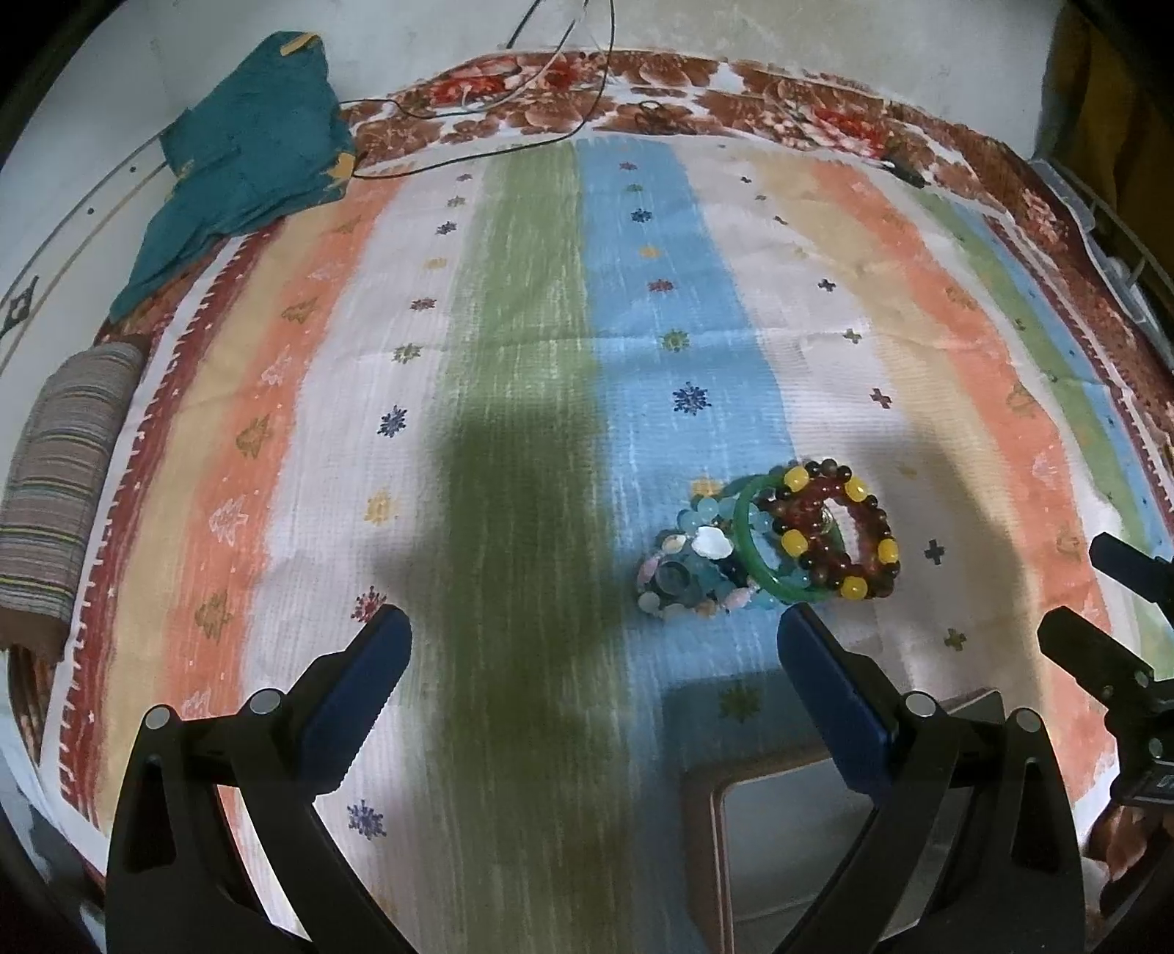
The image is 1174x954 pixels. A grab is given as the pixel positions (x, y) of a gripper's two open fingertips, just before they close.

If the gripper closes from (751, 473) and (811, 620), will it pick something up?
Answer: Yes

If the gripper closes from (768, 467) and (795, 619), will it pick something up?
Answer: Yes

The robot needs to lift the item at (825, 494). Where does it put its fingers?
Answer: [[773, 462], [785, 622]]

